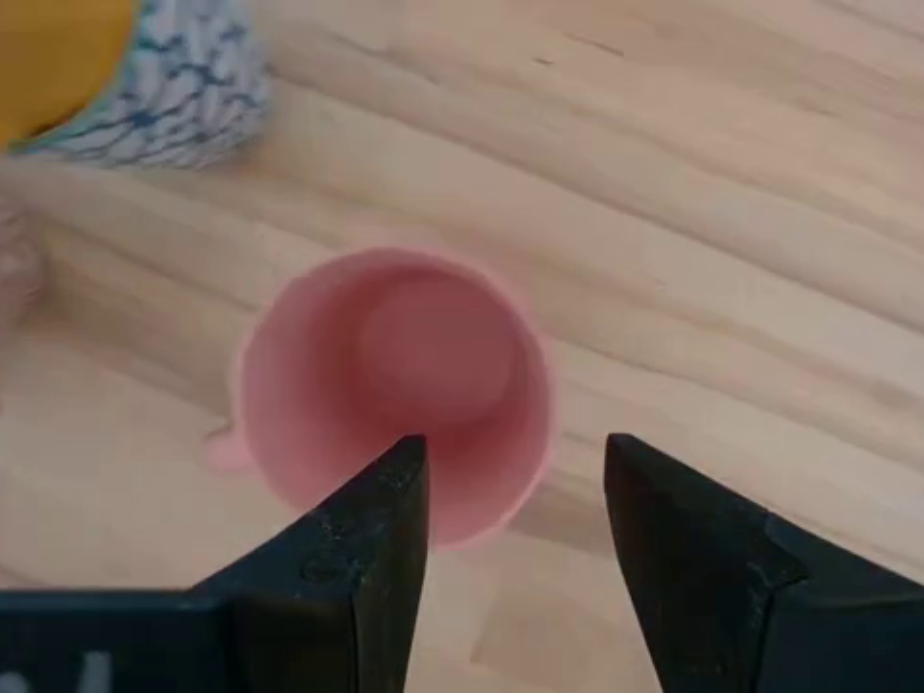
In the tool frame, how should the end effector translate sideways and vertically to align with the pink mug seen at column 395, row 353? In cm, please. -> It's 4.1 centimeters to the left and 3.8 centimeters down in the gripper's frame.
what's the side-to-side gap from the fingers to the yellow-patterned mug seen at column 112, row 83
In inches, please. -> About 4.0 inches to the left.
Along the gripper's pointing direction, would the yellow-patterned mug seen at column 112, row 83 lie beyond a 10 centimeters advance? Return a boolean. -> false
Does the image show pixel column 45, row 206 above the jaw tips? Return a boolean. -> True.
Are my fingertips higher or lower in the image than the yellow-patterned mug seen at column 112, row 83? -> In the image, the fingertips appear lower than the yellow-patterned mug seen at column 112, row 83.
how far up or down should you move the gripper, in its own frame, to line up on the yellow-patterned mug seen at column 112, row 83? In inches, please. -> Shift 2.5 inches up.
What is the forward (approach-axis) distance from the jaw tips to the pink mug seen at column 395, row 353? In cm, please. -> 15.4 centimeters or so.
